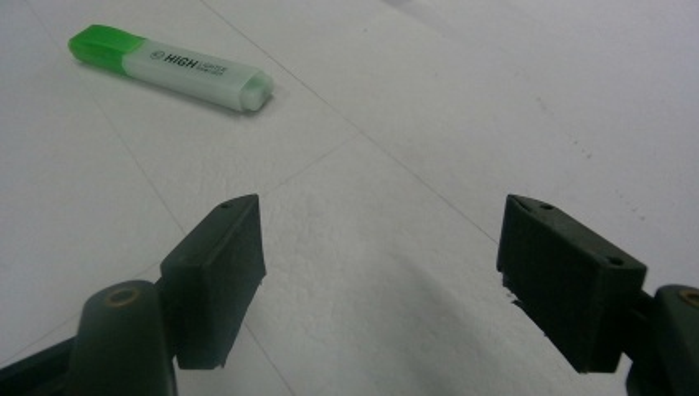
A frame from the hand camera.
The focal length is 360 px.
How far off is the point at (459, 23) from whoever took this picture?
23.1 cm
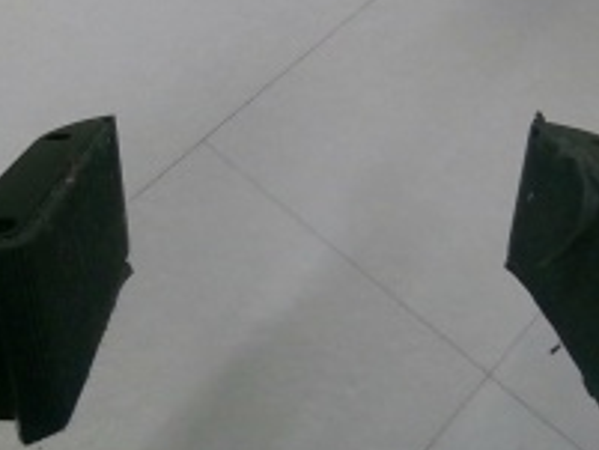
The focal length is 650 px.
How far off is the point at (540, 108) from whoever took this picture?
17.6 cm
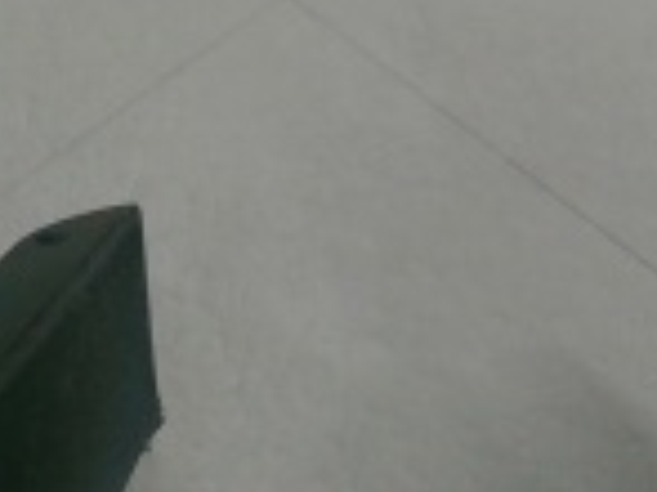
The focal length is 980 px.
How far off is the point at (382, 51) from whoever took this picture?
16.2 cm
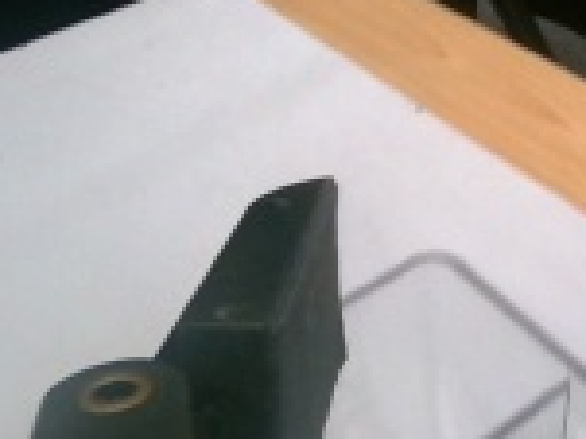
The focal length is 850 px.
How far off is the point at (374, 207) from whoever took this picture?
35.8 cm
